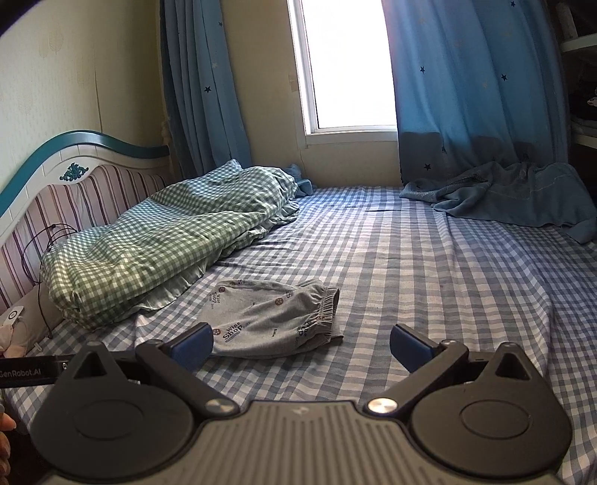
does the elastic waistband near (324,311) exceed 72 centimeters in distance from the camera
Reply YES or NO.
NO.
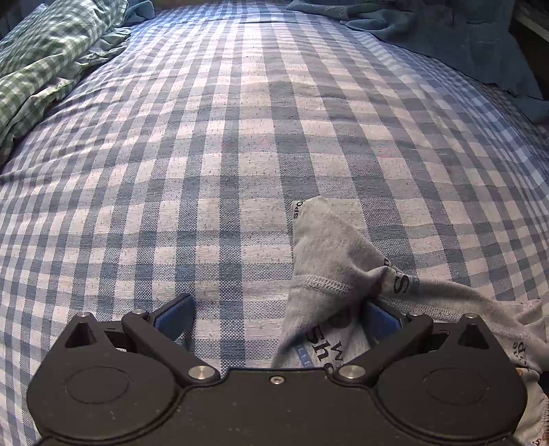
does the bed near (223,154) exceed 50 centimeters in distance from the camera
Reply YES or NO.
NO.
